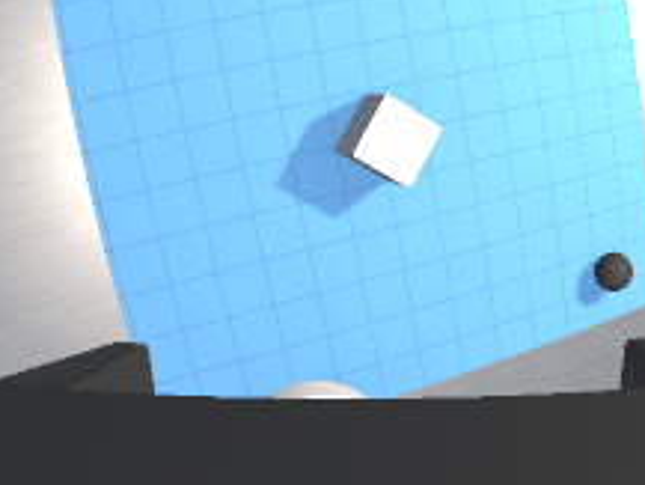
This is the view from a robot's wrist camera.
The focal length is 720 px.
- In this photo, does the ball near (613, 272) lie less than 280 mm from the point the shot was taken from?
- No
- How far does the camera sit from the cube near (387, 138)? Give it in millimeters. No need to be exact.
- Roughly 391 mm
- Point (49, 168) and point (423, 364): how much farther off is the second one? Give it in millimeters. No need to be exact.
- Roughly 81 mm
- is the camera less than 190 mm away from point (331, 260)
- No
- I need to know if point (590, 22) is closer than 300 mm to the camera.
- No
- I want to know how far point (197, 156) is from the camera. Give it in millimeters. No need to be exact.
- Roughly 405 mm
